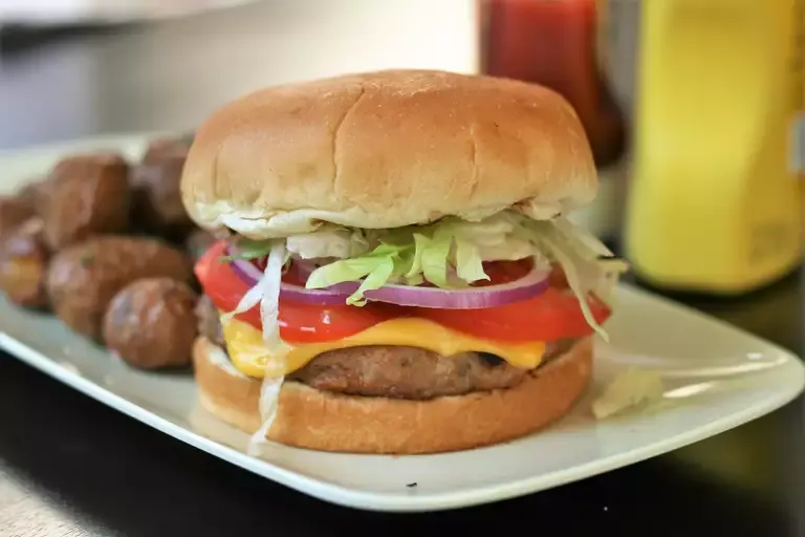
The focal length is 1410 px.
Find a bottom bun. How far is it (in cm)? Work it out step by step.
Position in the image: (391, 413)
Endpoints: (205, 407), (570, 407)
Span in pixels = 570 - 205 = 365 px
True span ≈ 9.7 cm
Depth = focal length × true span / span in pixels = 1410 × 9.7 / 365 = 37.5 cm
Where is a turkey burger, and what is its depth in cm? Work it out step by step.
Position in the image: (395, 262)
Endpoints: (197, 269), (618, 262)
Span in pixels = √((618 - 197)² + (269 - 262)²) = 421 px
True span ≈ 11.2 cm
Depth = focal length × true span / span in pixels = 1410 × 11.2 / 421 = 37.5 cm
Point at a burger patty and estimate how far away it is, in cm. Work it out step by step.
Position in the image: (395, 369)
Endpoints: (200, 331), (568, 347)
Span in pixels = √((568 - 200)² + (347 - 331)²) = 368 px
True span ≈ 9.7 cm
Depth = focal length × true span / span in pixels = 1410 × 9.7 / 368 = 37.2 cm
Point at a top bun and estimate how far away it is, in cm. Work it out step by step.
Position in the image: (386, 155)
Endpoints: (185, 165), (587, 143)
Span in pixels = √((587 - 185)² + (165 - 143)²) = 403 px
True span ≈ 10.5 cm
Depth = focal length × true span / span in pixels = 1410 × 10.5 / 403 = 36.7 cm
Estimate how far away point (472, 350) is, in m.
0.373
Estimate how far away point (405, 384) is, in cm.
37.1
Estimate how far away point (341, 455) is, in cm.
37.1
